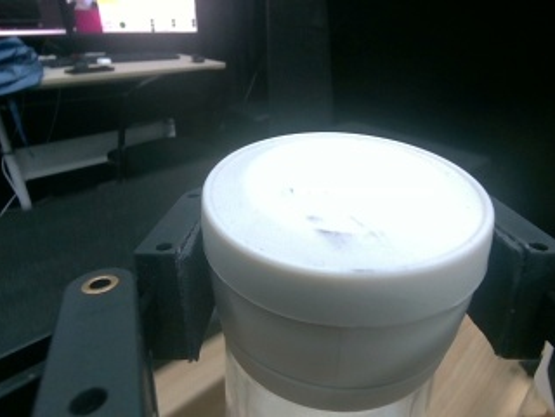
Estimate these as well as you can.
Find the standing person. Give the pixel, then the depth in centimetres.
Not in frame.
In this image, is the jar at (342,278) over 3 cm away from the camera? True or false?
True.
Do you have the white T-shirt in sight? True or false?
False.
